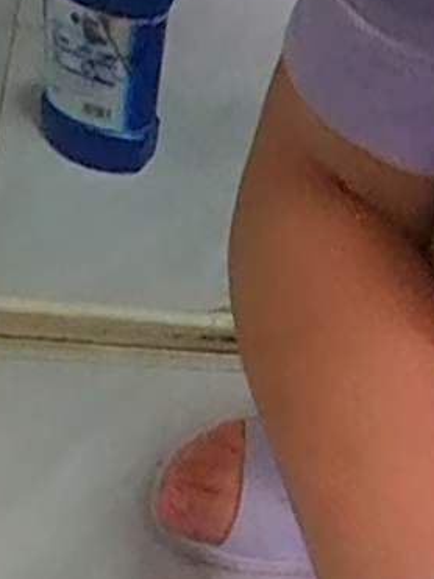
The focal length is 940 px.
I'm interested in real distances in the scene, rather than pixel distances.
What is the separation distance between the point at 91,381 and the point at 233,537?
0.508 feet

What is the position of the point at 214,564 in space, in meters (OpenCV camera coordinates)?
(-0.002, 0.165, 0.558)

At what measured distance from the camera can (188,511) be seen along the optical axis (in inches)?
22.36

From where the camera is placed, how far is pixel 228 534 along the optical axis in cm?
55.6

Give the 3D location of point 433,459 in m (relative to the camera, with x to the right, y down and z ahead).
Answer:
(0.071, 0.056, 0.311)

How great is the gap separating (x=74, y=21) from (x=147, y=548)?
38.5 centimetres

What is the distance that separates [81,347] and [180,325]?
2.84 inches

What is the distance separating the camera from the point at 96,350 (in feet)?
2.16

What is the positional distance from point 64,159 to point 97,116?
1.89 inches

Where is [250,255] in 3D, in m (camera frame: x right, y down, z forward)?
(0.013, -0.013, 0.369)

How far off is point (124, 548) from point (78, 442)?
3.03 inches

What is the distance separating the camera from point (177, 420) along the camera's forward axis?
62.2cm

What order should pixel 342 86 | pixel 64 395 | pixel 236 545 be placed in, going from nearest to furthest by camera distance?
pixel 342 86
pixel 236 545
pixel 64 395

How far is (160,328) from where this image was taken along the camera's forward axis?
26.18 inches

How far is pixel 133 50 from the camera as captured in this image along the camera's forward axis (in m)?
0.71

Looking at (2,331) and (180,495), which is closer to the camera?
(180,495)

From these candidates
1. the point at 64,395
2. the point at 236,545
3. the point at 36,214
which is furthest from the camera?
the point at 36,214

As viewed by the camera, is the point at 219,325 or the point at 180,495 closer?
the point at 180,495

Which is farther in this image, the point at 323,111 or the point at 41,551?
the point at 41,551

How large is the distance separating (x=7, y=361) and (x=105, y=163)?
0.676 ft

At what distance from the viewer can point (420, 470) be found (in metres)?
0.31

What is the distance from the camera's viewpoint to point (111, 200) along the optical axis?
786 millimetres

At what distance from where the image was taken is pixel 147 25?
702 millimetres
